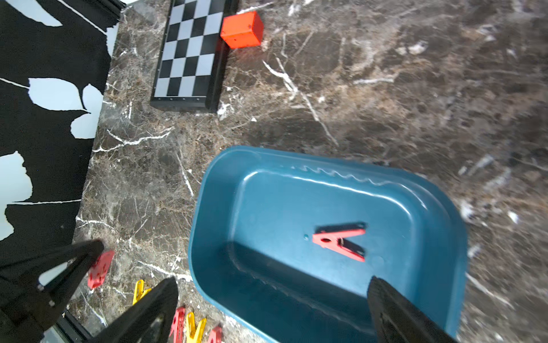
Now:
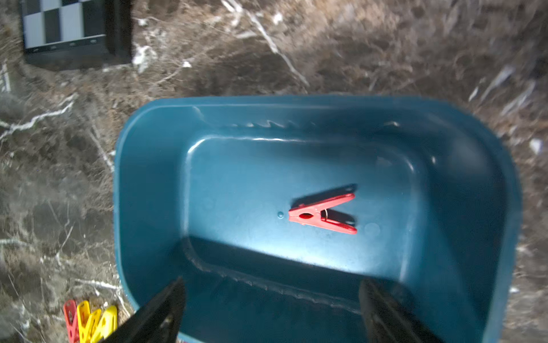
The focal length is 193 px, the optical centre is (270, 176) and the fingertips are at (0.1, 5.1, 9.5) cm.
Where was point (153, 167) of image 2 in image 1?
[222, 187]
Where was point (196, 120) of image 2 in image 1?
[256, 160]
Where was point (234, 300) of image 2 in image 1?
[260, 298]
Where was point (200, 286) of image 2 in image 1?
[236, 281]
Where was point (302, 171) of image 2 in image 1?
[326, 206]
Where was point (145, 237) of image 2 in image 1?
[206, 237]
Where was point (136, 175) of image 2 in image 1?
[212, 191]
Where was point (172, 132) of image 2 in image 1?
[239, 165]
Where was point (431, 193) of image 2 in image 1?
[424, 239]
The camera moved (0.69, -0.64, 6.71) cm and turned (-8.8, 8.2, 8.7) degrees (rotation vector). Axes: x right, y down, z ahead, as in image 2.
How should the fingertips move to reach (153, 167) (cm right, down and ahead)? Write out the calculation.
Same point in image 1: (222, 187)
Lens distortion: small
Corrected for the turn = (222, 187) rotated by (8.8, -8.2, -8.7) degrees = (191, 167)
Parallax in x = 191 - 153 = 38 px
Pixels from centre = 191 - 270 = -79 px
Depth = (focal length × move right - pixels from centre × move ahead) / parallax = (193 × 0.69 - (-79) × 6.71) / 38 = (133.17 - (-530.09)) / 38 = 663.26 / 38 = 17.5 cm
Right of the camera = (x - centre x) × depth / focal length = (153 - 270) × 17.5 / 193 = -10.6 cm
Down from the camera = (y - centre y) × depth / focal length = (167 - 176) × 17.5 / 193 = -0.8 cm
From the fingertips = (right, down, depth) - fingertips = (-10.6, -0.8, 17.5) - (0.1, 5.1, 9.5) = (-10.7, -5.9, 8.0) cm
Between the fingers? no
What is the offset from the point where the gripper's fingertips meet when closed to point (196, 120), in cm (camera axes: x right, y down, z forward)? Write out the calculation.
Same point in image 1: (256, 160)
Lens distortion: small
Corrected for the turn = (256, 160) rotated by (8.8, -8.2, -8.7) degrees = (222, 133)
Parallax in x = 222 - 196 = 26 px
Pixels from centre = 222 - 270 = -48 px
Depth = (focal length × move right - pixels from centre × move ahead) / parallax = (193 × 0.69 - (-48) × 6.71) / 26 = (133.17 - (-322.08)) / 26 = 455.25 / 26 = 17.5 cm
Right of the camera ≈ -6.8 cm
Down from the camera ≈ -4.7 cm
From the fingertips = (right, down, depth) - fingertips = (-6.8, -4.7, 17.5) - (0.1, 5.1, 9.5) = (-6.9, -9.8, 8.0) cm
Between the fingers? no
